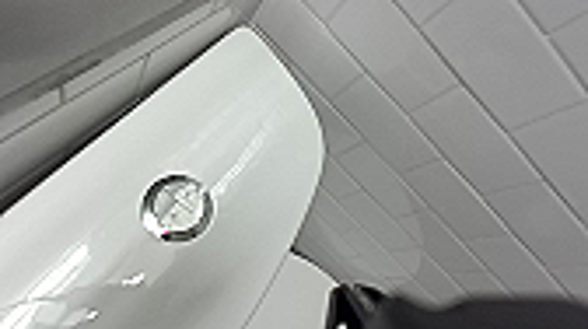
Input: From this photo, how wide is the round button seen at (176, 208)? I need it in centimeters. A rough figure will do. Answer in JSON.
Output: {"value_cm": 6}
